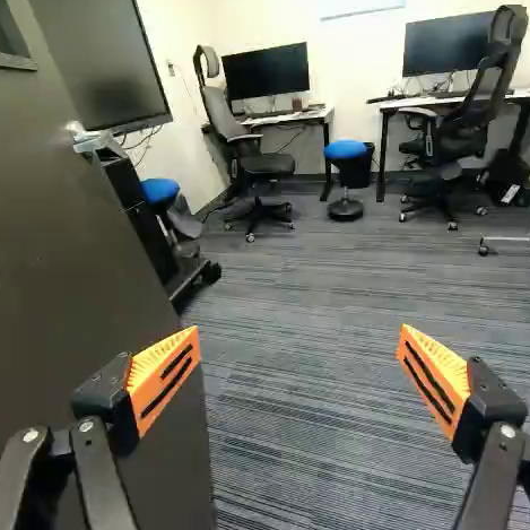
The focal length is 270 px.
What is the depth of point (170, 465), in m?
0.62
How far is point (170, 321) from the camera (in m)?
0.95
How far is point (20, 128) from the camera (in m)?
0.40
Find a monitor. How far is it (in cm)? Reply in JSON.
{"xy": [277, 70], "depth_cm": 236.7}
